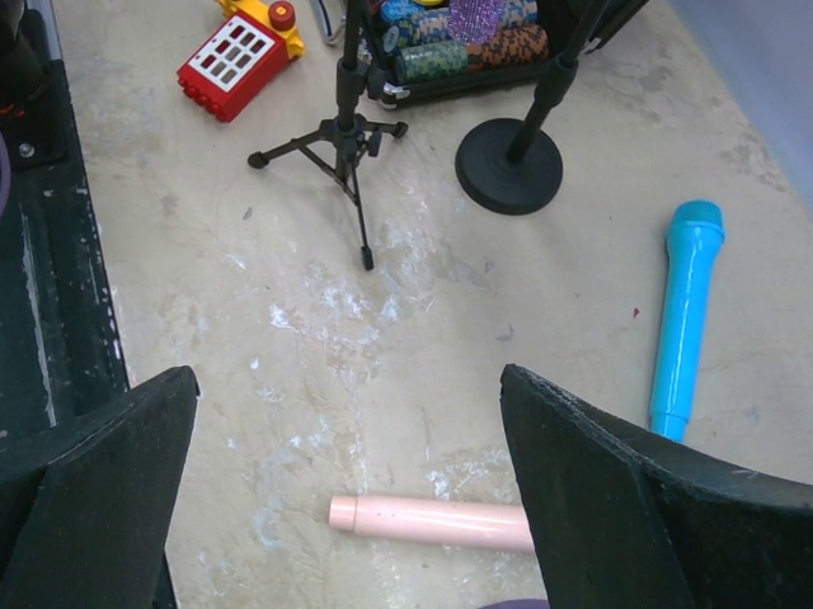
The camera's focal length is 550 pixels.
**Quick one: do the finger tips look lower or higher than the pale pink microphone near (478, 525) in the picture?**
higher

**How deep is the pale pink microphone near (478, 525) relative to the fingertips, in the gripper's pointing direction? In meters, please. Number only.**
0.087

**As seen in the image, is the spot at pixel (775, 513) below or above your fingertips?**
below

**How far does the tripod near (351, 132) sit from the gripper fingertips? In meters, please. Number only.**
0.358

